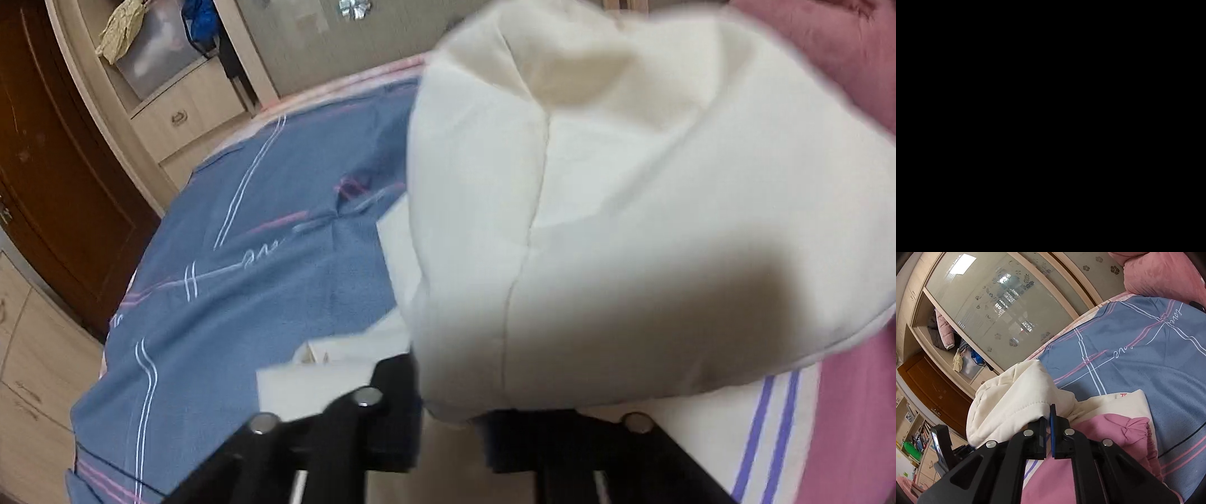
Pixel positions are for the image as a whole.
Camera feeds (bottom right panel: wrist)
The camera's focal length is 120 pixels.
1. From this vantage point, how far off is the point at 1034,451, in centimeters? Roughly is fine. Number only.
7
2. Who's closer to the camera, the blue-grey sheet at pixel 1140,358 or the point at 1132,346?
blue-grey sheet at pixel 1140,358
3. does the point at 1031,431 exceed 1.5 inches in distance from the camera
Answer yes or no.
Yes
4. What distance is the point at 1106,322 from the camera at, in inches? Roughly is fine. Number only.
18
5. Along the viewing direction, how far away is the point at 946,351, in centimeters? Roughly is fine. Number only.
110
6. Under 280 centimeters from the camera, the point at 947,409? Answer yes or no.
Yes
